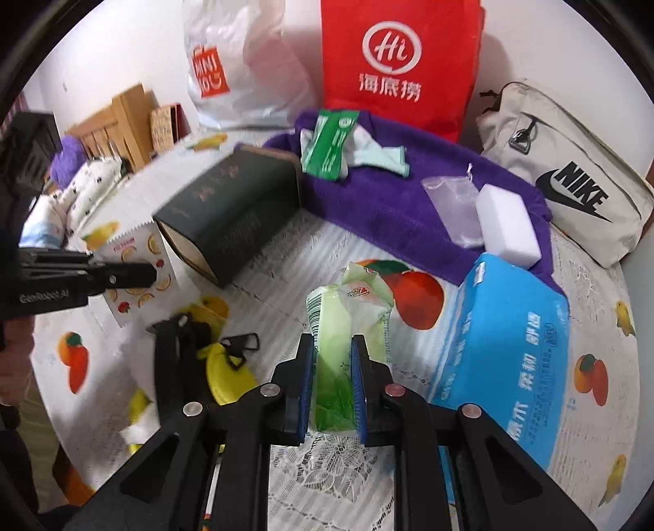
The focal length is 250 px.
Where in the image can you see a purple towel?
(388, 204)

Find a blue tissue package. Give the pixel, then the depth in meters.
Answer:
(507, 355), 0.108 meters

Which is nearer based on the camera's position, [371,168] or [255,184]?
[255,184]

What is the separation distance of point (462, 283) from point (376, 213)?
0.305ft

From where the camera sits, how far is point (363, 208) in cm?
20.8

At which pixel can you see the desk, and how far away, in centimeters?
[285, 261], 21.6 centimeters

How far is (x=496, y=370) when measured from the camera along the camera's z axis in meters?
0.10

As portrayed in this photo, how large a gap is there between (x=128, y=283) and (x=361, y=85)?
1.278ft

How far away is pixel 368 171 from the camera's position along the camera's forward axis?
282 mm

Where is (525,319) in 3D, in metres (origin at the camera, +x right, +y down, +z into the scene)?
(0.117, 0.025, 0.119)

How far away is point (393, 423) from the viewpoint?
6.5 centimetres

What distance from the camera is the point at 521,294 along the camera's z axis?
12.9 centimetres

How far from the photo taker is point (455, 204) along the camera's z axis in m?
0.25

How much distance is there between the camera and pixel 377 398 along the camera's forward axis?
7.4 centimetres

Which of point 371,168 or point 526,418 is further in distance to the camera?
point 371,168

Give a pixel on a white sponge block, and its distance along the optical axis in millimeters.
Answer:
(509, 225), 185 millimeters

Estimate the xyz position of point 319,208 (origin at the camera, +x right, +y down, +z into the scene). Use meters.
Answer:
(-0.012, -0.068, 0.237)

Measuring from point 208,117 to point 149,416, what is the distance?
1.622 feet

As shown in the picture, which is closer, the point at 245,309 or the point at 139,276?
the point at 139,276

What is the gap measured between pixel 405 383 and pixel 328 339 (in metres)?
0.08

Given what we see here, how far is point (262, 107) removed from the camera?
0.33m

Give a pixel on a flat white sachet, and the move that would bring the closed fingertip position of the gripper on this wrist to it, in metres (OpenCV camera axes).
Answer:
(161, 280), offset (-0.139, -0.034, 0.040)

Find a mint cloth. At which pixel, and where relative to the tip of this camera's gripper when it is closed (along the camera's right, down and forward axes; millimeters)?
(379, 157), offset (57, -184, 151)
